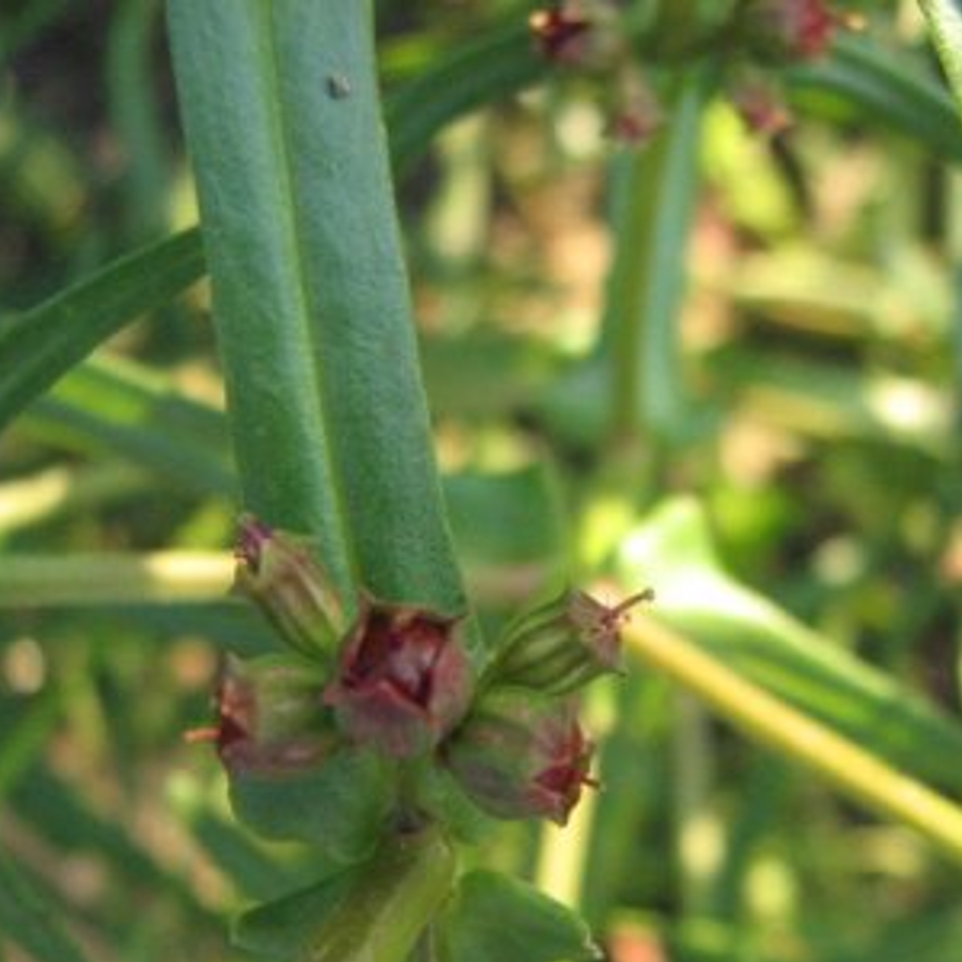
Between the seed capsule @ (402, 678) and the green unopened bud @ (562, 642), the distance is 0.6 cm.
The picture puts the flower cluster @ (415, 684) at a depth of 9.6 cm.
